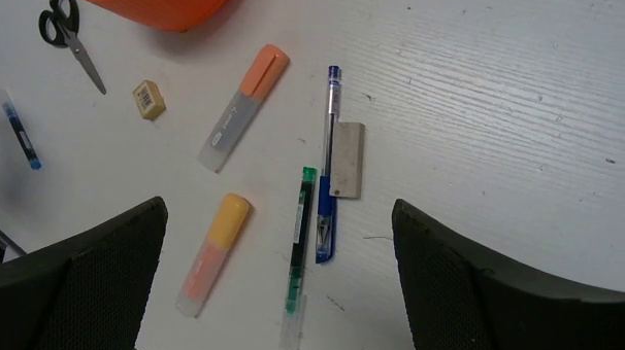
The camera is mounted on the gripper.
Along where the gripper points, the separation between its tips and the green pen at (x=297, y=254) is 5.9 cm.
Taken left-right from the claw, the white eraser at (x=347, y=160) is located 4.3 cm to the right.
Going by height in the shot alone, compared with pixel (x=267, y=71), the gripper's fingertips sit lower.
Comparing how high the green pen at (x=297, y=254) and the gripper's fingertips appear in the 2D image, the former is lower.
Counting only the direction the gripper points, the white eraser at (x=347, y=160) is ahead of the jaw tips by 10.5 cm.
